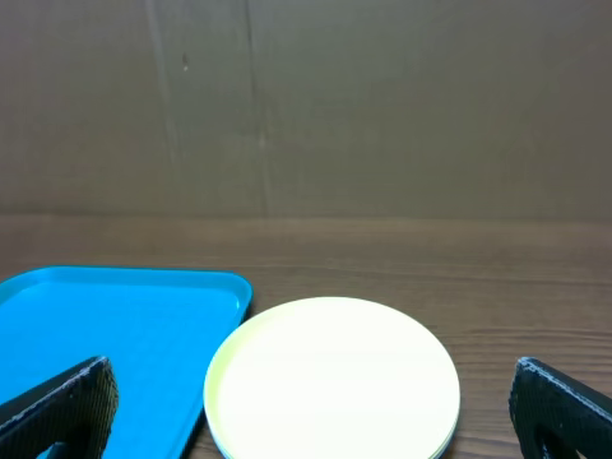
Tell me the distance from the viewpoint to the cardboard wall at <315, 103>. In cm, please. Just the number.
58.0
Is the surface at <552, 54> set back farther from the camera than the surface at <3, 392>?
Yes.
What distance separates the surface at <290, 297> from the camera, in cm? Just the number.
45.1
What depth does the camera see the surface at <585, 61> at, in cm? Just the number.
50.3
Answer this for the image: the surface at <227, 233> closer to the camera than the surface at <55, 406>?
No.
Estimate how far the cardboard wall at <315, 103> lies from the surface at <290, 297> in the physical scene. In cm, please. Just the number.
28.3
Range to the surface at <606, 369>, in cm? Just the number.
33.3
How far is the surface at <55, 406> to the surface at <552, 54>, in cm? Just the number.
61.0
